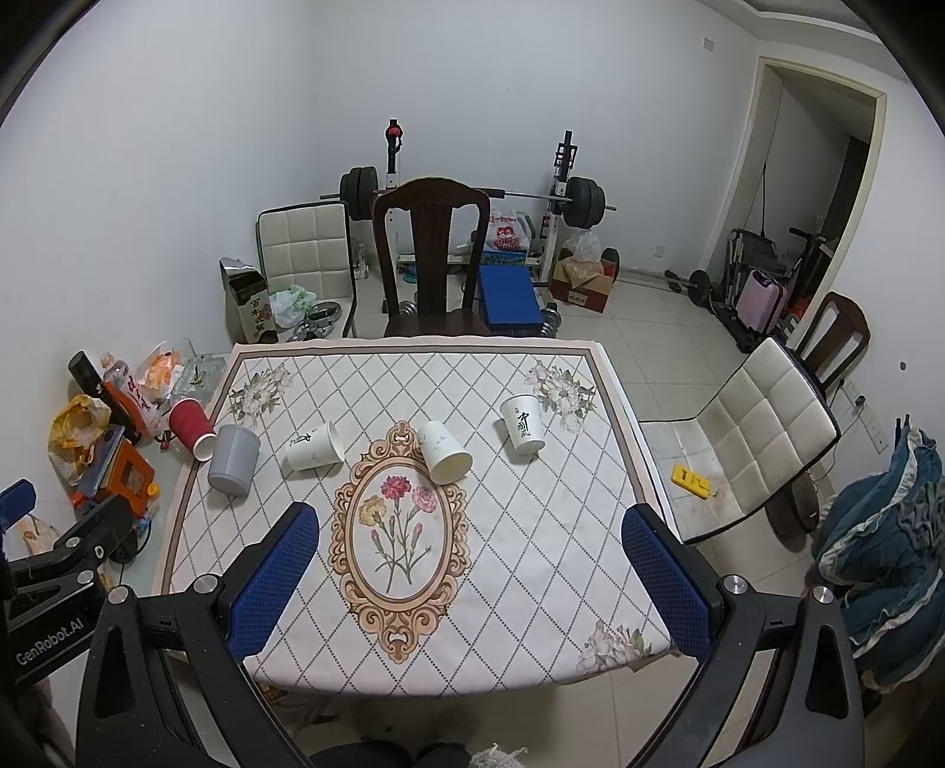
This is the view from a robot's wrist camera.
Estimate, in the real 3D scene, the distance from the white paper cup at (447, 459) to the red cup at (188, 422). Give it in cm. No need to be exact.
50 centimetres
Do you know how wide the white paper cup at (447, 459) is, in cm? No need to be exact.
6 centimetres
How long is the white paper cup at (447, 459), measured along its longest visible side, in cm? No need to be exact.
10 centimetres
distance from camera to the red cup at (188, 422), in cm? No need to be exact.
54 centimetres
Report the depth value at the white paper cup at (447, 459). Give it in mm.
552 millimetres
